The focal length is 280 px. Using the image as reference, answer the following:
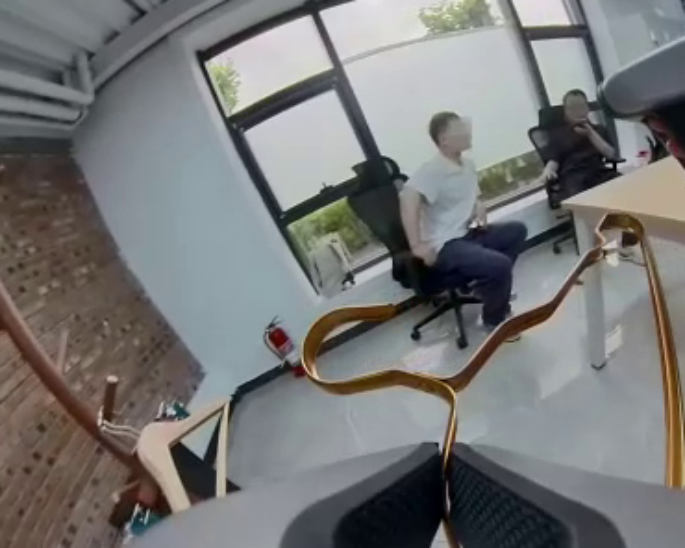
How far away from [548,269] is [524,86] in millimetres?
1807

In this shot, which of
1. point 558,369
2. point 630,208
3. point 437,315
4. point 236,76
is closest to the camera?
point 630,208

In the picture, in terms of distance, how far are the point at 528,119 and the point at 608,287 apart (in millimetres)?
1843

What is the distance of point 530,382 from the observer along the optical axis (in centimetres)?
96.8

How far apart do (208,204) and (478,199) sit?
5.963ft

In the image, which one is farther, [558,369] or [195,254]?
[195,254]

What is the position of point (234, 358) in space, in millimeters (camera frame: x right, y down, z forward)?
(-915, 664, 2322)

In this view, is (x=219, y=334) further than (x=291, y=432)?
Yes

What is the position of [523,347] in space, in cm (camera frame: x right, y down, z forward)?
(89.4, 36.9, 117.3)

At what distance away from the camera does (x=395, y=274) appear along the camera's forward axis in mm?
1690

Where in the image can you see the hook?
(386, 374)

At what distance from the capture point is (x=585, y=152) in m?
1.462

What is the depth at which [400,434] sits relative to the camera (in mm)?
1141

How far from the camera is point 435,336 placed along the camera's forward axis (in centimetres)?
167.2

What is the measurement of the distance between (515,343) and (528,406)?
0.423 metres

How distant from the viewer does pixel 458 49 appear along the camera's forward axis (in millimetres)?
1970

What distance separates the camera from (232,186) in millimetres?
2035

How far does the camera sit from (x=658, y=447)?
0.403m
